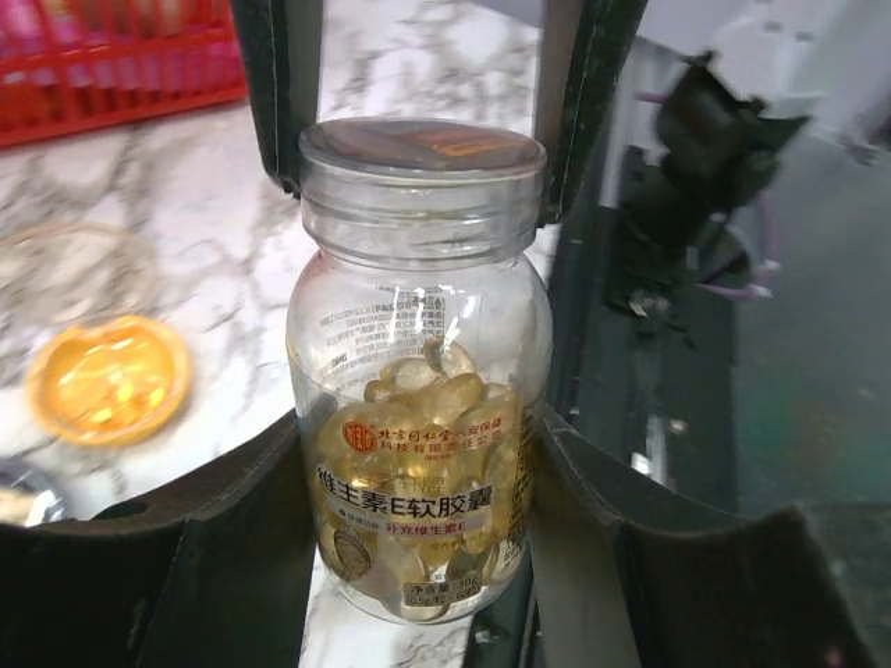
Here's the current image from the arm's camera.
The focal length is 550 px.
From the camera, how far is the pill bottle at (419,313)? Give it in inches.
The pill bottle at (419,313) sits about 3.3 inches away.
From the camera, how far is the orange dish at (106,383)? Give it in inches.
The orange dish at (106,383) sits about 11.4 inches away.
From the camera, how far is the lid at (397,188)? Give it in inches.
The lid at (397,188) sits about 2.8 inches away.
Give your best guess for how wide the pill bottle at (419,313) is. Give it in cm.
Probably around 4.6 centimetres.
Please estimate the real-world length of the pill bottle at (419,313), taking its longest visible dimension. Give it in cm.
9.8 centimetres, roughly.
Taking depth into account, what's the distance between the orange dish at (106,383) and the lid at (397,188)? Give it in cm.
About 28.3 centimetres, straight-line.
